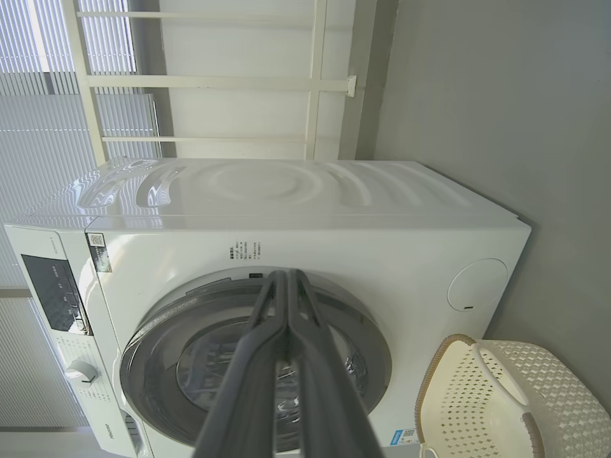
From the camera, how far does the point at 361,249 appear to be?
45.0cm

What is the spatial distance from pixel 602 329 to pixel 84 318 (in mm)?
720

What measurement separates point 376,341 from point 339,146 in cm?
84.5

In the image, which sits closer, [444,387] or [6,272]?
[444,387]

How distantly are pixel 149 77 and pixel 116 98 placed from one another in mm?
159

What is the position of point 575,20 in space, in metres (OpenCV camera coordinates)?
(0.356, -0.276, 0.419)

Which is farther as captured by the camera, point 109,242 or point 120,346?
point 120,346

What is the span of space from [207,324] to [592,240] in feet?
1.729

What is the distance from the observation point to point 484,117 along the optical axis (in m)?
0.600

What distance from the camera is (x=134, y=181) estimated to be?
568mm

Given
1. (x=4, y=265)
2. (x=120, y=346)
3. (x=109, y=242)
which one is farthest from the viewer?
(x=4, y=265)

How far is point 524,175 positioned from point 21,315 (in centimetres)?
193.9

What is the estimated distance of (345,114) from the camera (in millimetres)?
1114

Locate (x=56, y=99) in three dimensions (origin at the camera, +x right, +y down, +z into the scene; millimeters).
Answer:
(-867, -454, 993)

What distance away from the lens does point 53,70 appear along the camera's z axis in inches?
37.60

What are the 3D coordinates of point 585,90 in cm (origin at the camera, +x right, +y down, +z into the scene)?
(36.0, -17.8, 41.6)

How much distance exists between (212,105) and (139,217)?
72.1cm

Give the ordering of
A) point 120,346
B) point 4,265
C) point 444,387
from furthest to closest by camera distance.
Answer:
point 4,265
point 444,387
point 120,346

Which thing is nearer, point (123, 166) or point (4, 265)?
point (123, 166)

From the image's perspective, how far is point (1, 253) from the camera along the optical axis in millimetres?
1187

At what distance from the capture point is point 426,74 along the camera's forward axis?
30.72 inches

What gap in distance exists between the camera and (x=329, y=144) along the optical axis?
116.9 centimetres

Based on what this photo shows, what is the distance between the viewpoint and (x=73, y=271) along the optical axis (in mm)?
420
